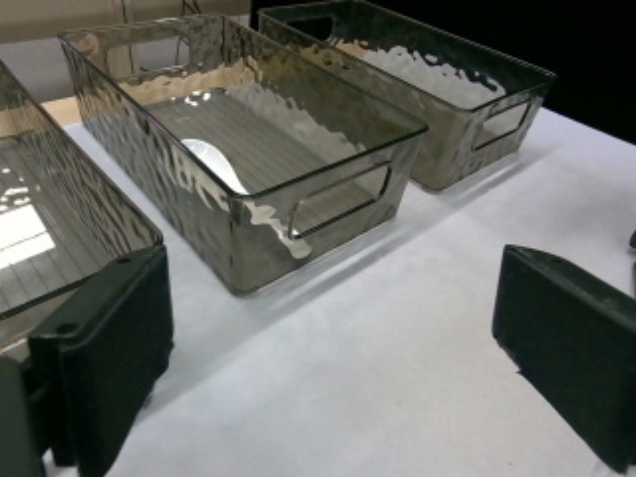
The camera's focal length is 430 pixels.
In camera coordinates, the spot at pixel 233,444 has a depth of 0.19 metres.
In camera coordinates, the spot at pixel 259,44 has a depth of 0.39 metres.
In camera coordinates, the spot at pixel 553,215 has a depth of 0.37 metres.
In camera coordinates, the spot at pixel 416,330 has a depth of 0.26 metres.
